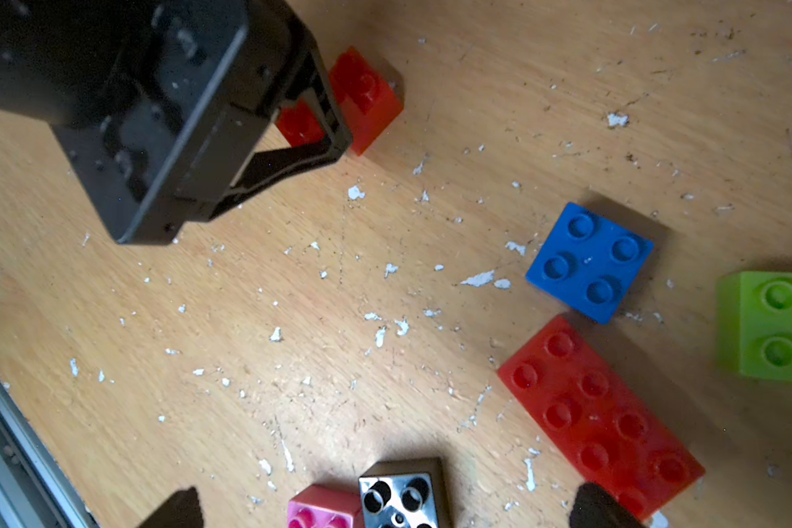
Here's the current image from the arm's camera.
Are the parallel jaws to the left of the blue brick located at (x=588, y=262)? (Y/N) Y
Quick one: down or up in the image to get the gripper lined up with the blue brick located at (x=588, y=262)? up
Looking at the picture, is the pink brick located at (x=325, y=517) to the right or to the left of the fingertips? left
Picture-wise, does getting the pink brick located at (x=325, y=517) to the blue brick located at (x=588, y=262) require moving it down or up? up
